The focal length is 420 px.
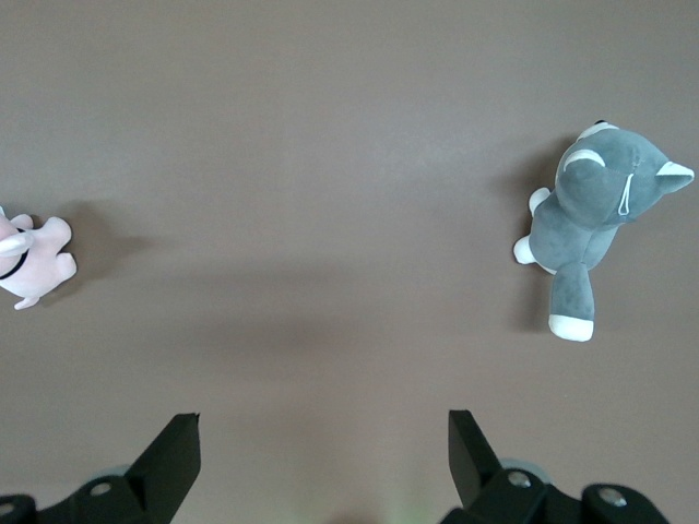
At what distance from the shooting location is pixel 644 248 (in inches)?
24.47

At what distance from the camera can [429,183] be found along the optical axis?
2.024 ft

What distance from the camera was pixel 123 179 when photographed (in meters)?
0.627

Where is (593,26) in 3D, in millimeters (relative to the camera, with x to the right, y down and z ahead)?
(334, -328, 579)

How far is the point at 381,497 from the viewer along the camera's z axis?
2.285ft

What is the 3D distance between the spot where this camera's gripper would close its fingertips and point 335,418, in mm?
547

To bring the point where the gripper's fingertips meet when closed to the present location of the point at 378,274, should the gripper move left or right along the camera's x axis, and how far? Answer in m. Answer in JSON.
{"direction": "right", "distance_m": 0.051}

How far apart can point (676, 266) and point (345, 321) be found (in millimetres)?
502

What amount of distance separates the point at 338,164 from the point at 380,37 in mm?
184

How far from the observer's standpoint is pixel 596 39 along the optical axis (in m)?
0.581

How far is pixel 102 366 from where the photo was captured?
671 millimetres

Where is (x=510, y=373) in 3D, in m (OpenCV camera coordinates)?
(0.247, 0.172, 0.657)

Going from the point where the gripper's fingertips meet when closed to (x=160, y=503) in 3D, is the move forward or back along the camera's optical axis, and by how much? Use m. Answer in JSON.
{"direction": "back", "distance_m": 0.044}

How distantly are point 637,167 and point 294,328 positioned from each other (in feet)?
1.614

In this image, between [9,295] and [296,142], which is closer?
[296,142]

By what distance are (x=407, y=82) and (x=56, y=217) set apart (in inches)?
21.83

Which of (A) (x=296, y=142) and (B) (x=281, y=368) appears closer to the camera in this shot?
(A) (x=296, y=142)

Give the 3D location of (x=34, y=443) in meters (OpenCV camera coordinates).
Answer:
(-0.527, 0.299, 0.694)

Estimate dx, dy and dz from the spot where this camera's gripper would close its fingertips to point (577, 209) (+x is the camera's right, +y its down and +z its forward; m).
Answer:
(0.280, -0.125, 0.338)

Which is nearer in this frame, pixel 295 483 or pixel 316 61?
pixel 316 61

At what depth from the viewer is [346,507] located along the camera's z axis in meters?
0.701

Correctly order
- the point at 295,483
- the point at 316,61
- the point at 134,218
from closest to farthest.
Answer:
the point at 316,61 < the point at 134,218 < the point at 295,483

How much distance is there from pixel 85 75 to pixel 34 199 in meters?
0.201

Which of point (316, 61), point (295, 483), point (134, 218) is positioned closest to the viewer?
point (316, 61)

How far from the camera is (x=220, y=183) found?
62.4cm

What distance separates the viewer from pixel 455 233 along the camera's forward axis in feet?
2.056

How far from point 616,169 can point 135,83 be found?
0.640m
